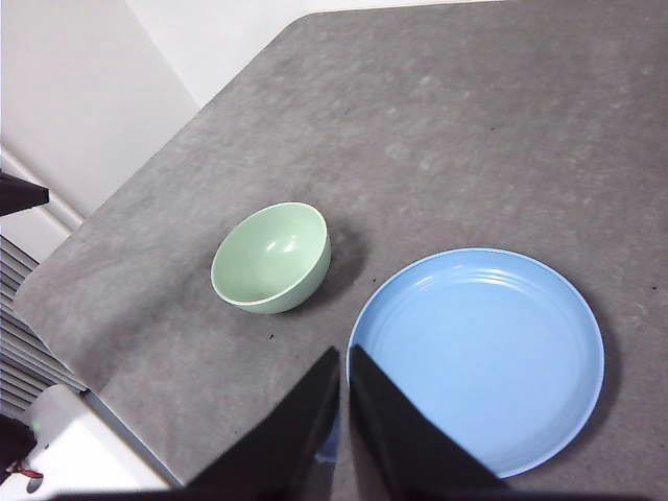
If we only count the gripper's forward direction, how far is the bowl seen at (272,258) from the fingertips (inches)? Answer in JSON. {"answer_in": 16.2}
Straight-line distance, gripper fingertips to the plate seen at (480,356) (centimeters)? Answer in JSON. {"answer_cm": 29.6}
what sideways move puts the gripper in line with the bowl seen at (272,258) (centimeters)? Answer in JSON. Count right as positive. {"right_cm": -8.3}
